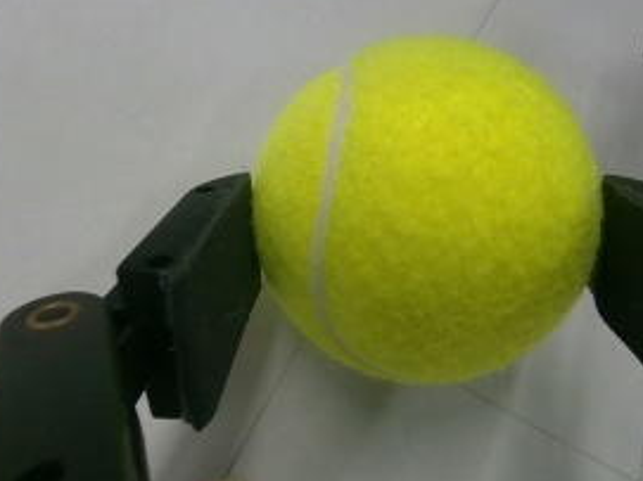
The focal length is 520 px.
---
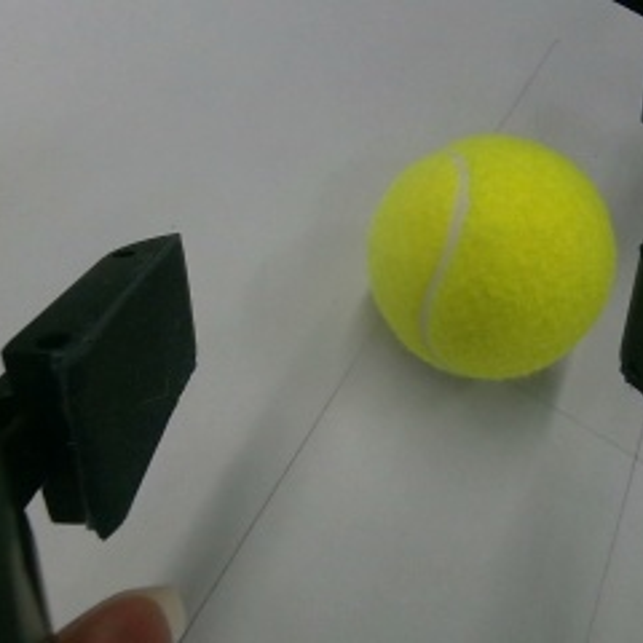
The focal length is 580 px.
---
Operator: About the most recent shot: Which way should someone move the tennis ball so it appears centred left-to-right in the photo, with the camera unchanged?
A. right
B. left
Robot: B
